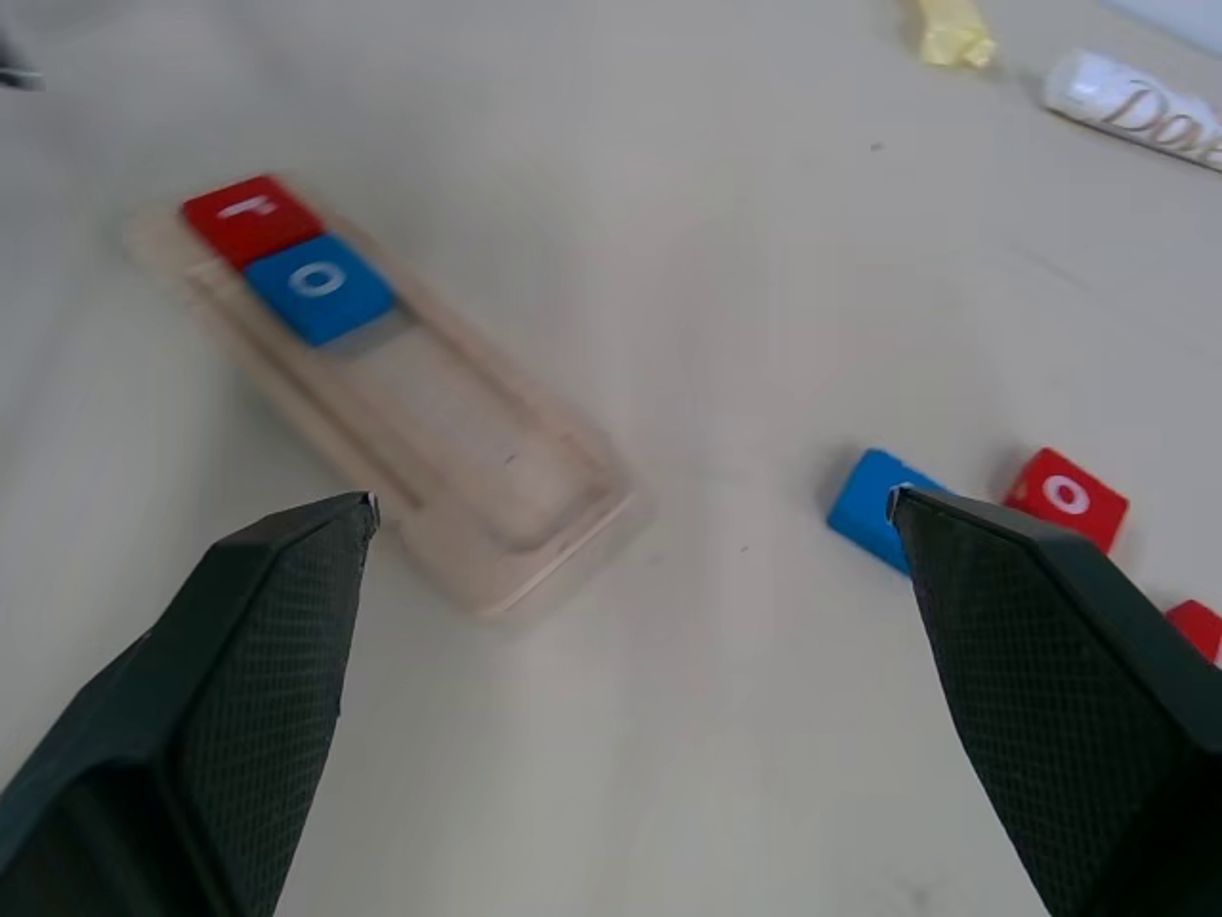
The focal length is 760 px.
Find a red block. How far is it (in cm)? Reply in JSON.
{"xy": [1054, 491], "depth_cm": 23.1}
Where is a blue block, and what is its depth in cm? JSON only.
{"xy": [316, 285], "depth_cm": 23.4}
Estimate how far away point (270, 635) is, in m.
0.069
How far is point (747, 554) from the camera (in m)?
0.211
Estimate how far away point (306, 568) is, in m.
0.079
